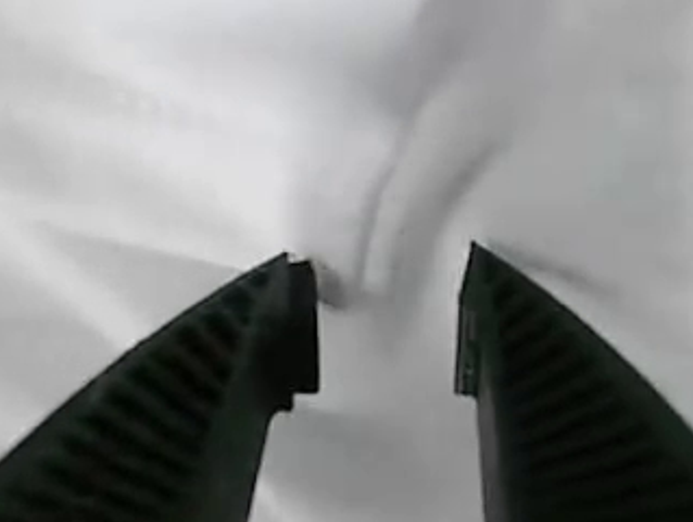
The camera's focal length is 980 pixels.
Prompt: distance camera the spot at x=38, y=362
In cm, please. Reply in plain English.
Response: 15.5 cm from the camera.

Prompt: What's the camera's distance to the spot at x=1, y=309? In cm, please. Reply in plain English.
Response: Maybe 15.4 cm.

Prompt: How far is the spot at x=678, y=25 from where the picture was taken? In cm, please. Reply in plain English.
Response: Looks like 11.9 cm.

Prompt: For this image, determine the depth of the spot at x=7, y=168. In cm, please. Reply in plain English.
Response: Around 14.7 cm.

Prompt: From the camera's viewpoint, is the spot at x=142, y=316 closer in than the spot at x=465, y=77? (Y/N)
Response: N

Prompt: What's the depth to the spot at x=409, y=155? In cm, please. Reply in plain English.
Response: It's 13.3 cm away.

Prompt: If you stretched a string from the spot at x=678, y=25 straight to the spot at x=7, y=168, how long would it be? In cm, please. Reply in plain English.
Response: Just about 9.7 cm.

